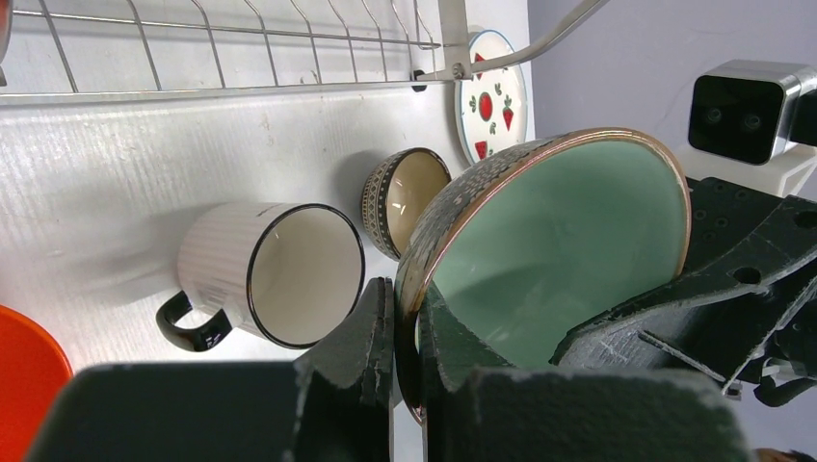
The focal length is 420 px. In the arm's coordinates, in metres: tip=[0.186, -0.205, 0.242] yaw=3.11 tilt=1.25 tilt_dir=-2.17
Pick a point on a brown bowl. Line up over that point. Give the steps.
Brown bowl: at (409, 177)
Where the gripper would land: (138, 272)
Offset right in the image ≈ 0.219 m
Offset up in the image ≈ 0.088 m
Image right, in the arm's axes = (cos(yaw), sin(yaw)) = (cos(3.11), sin(3.11)) = (-1.000, 0.032)
Image up, in the arm's axes = (-sin(yaw), cos(yaw)) = (-0.032, -1.000)
Move = offset right × image right + offset up × image up = 0.219 × (-1.000, 0.032) + 0.088 × (-0.032, -1.000) = (-0.222, -0.081) m
Goal = tip + move = (0.186, -0.205) + (-0.222, -0.081) = (-0.036, -0.286) m
Length of the move = √((-0.222)² + (-0.081)²) = 0.236 m
Lined up before the move (within 0.02 m)? 0.236 ≥ 0.02, so no
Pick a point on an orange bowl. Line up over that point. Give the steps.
Orange bowl: at (35, 368)
Where the gripper would land: (138, 272)
Offset right in the image ≈ -0.057 m
Offset up in the image ≈ -0.042 m
Image right, in the arm's axes = (cos(yaw), sin(yaw)) = (cos(3.11), sin(3.11)) = (-1.000, 0.032)
Image up, in the arm's axes = (-sin(yaw), cos(yaw)) = (-0.032, -1.000)
Move = offset right × image right + offset up × image up = -0.057 × (-1.000, 0.032) + (-0.042) × (-0.032, -1.000) = (0.058, 0.040) m
Goal = tip + move = (0.186, -0.205) + (0.058, 0.040) = (0.244, -0.165) m
Length of the move = √(0.058² + 0.040²) = 0.070 m
Lined up before the move (within 0.02 m)? 0.070 ≥ 0.02, so no
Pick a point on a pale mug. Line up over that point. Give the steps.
Pale mug: at (271, 255)
Where the gripper would land: (138, 272)
Offset right in the image ≈ 0.083 m
Offset up in the image ≈ 0.011 m
Image right, in the arm's axes = (cos(yaw), sin(yaw)) = (cos(3.11), sin(3.11)) = (-1.000, 0.032)
Image up, in the arm's axes = (-sin(yaw), cos(yaw)) = (-0.032, -1.000)
Move = offset right × image right + offset up × image up = 0.083 × (-1.000, 0.032) + 0.011 × (-0.032, -1.000) = (-0.083, -0.008) m
Goal = tip + move = (0.186, -0.205) + (-0.083, -0.008) = (0.103, -0.213) m
Length of the move = √((-0.083)² + (-0.008)²) = 0.083 m
Lined up before the move (within 0.02 m)? 0.083 ≥ 0.02, so no
